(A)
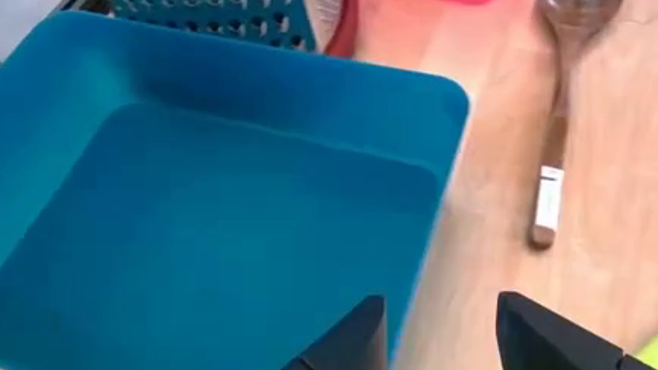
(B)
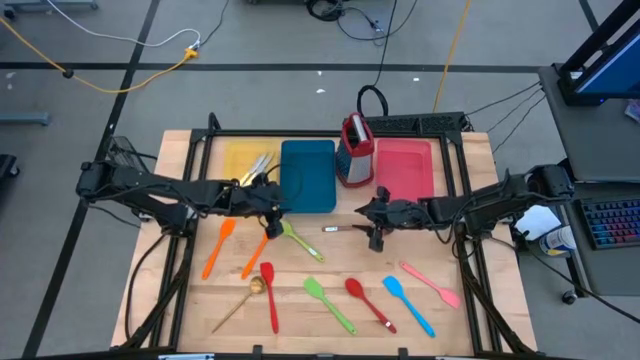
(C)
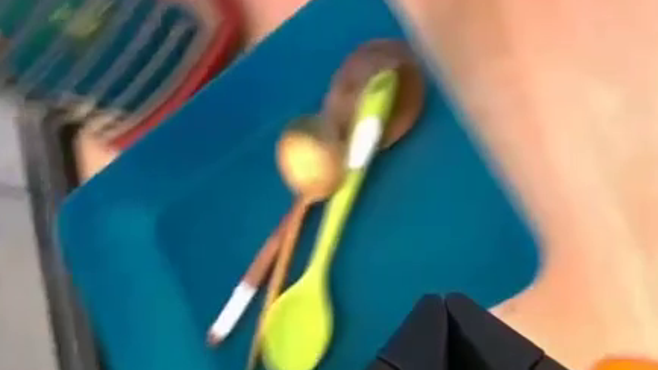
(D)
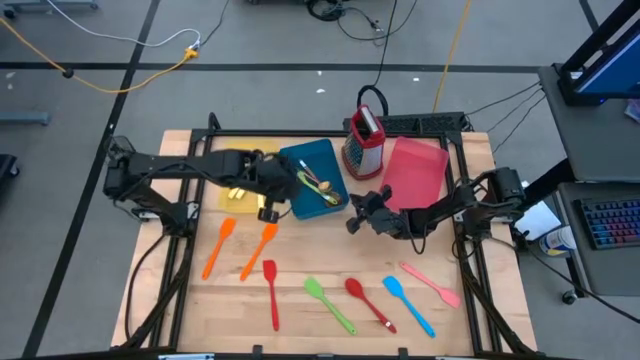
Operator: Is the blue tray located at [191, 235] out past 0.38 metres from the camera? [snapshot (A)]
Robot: nope
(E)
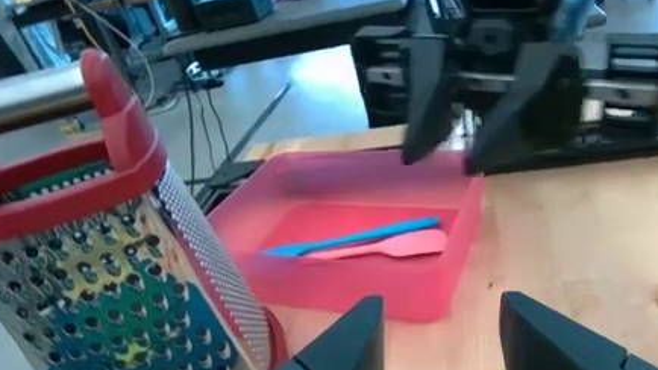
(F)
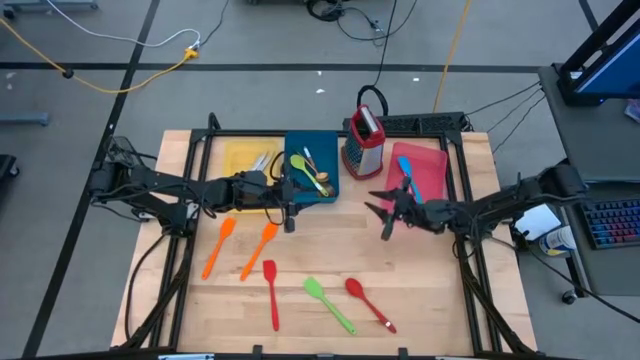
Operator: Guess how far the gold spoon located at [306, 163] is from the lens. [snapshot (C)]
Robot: 0.293 metres
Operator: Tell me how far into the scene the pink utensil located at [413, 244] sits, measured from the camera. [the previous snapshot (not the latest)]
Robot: 0.479 metres
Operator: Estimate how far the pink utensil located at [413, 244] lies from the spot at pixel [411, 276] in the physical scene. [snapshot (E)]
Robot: 0.106 metres
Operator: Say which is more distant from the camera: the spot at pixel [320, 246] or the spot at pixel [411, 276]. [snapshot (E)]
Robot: the spot at pixel [320, 246]
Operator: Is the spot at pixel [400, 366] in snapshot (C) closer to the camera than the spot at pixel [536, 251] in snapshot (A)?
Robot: yep
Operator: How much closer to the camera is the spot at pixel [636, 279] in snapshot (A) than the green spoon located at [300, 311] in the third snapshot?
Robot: 0.083 metres
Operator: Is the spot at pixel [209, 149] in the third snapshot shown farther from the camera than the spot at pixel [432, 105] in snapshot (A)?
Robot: yep
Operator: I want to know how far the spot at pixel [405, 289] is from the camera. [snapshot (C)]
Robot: 0.292 metres
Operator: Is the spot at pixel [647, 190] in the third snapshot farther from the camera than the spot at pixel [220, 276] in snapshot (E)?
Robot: nope
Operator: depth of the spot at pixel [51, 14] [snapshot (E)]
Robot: 4.111 metres
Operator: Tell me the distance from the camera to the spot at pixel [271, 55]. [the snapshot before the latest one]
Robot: 0.944 metres
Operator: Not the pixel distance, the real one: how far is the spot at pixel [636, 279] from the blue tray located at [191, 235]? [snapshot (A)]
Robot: 0.242 metres
